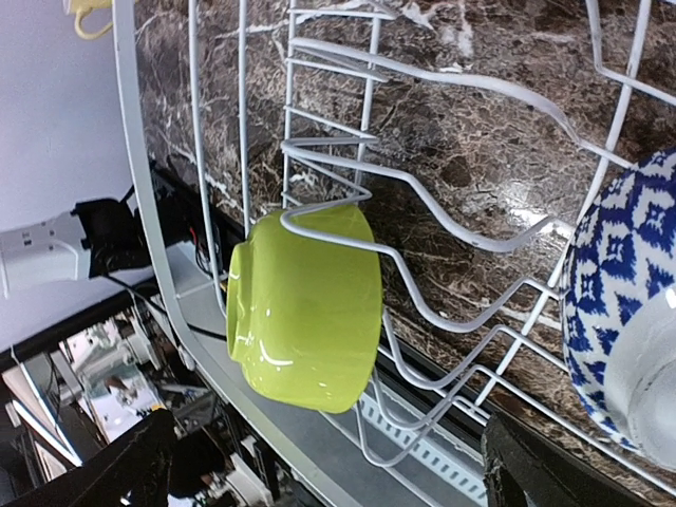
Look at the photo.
I'm trying to figure out if the navy bowl at (628, 307) or the lime bowl at (306, 307) is closer to the camera. Which? -> the navy bowl
I'm trying to figure out if the point at (496, 198) or the point at (155, 387) is closer to the camera. Which? -> the point at (496, 198)
I'm trying to figure out if the point at (59, 284) or the point at (119, 30) is closer to the camera. Which? -> the point at (119, 30)
